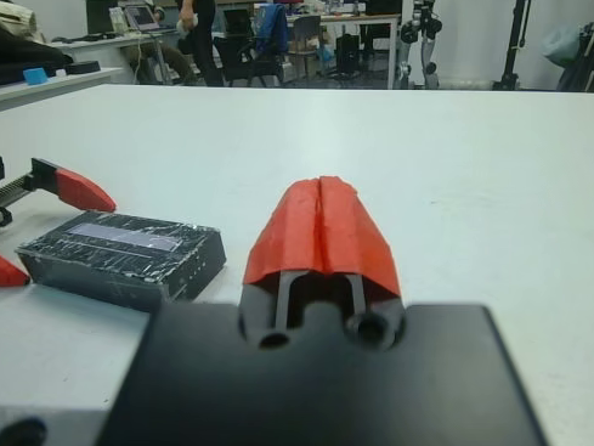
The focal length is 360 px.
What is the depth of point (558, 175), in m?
0.32
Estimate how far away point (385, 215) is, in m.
0.28
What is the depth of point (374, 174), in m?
0.34
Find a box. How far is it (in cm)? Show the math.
Position in the image: (123, 255)
Endpoints: (19, 246), (215, 275)
Apparent size = sqrt((215 - 19)^2 + (275 - 246)^2) = 198 px
True size ≈ 12.0 cm
Depth = focal length * true size / apparent size = 360 * 12.0 / 198 = 21.8 cm
